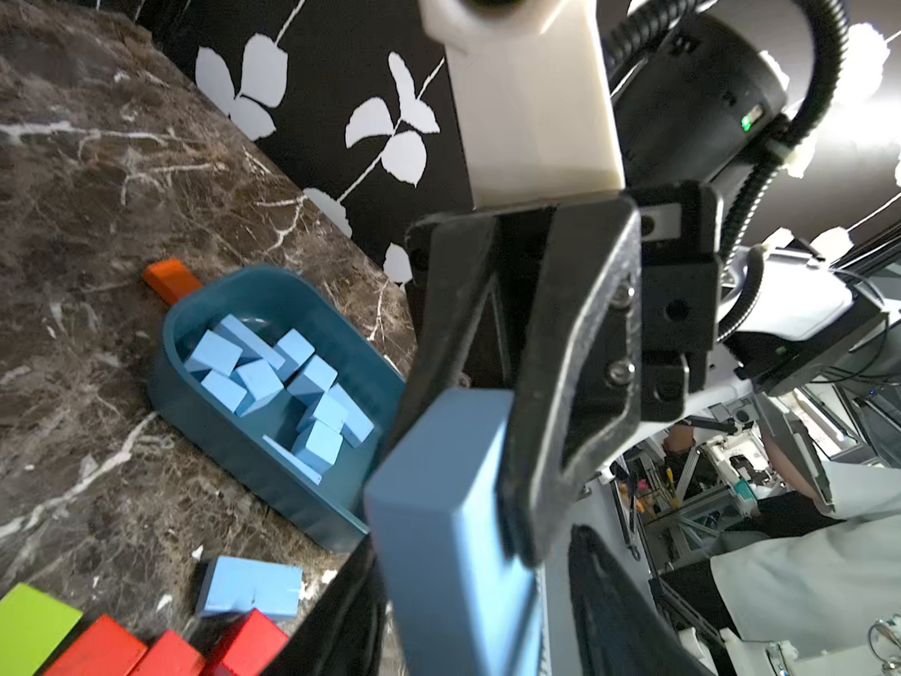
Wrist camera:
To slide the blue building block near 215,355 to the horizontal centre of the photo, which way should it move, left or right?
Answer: right
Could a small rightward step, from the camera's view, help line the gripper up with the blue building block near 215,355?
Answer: no
